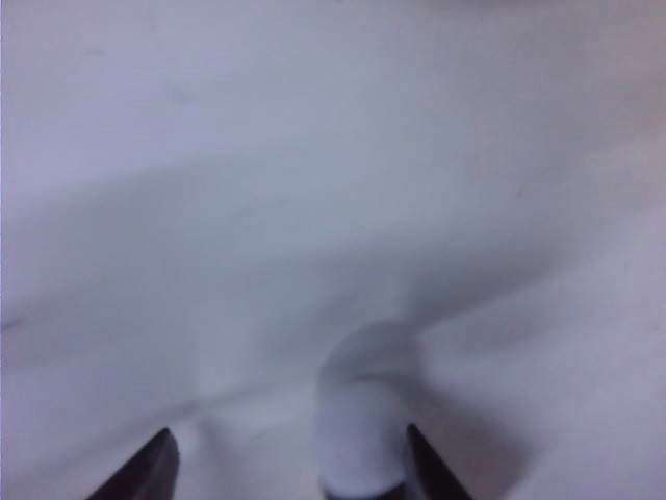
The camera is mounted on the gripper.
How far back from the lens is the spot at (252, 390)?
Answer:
4.7 inches.
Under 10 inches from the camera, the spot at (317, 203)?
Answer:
Yep.
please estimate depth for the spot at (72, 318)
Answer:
3.9 inches.
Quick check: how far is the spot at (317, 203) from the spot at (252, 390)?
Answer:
2.0 inches.
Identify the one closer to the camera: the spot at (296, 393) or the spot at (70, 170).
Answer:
The spot at (70, 170).
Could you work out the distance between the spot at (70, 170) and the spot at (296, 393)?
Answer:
2.9 inches.
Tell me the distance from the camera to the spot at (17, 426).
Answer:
4.0 inches.
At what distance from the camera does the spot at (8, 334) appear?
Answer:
3.8 inches.
